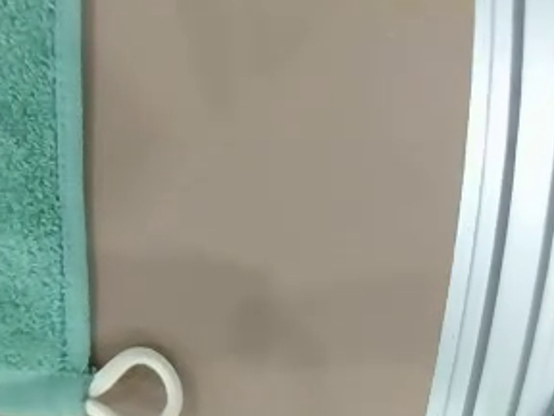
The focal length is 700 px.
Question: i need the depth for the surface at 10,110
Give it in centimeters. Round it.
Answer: 19

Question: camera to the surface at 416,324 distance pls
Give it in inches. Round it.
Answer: 9

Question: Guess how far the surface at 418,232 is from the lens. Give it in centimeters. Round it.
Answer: 21

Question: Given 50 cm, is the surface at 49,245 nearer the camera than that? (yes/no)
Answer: Yes

